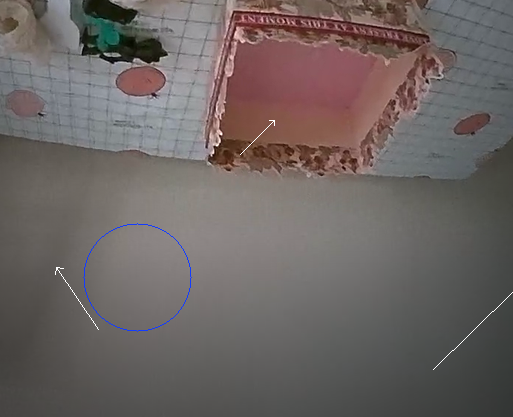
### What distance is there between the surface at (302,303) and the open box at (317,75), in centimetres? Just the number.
41.8

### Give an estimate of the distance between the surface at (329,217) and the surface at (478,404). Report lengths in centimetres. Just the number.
54.8

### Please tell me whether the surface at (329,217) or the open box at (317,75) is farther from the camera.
surface at (329,217)

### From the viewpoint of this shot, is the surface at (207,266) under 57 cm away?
No.

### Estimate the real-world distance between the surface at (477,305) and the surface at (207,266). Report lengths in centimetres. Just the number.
60.7

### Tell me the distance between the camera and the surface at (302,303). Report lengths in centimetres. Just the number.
82.6

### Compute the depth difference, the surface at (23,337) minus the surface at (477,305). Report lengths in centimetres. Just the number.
-27.8

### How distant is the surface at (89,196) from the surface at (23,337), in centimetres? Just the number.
28.3

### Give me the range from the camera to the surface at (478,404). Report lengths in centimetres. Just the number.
83.9

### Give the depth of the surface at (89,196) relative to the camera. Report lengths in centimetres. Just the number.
78.2

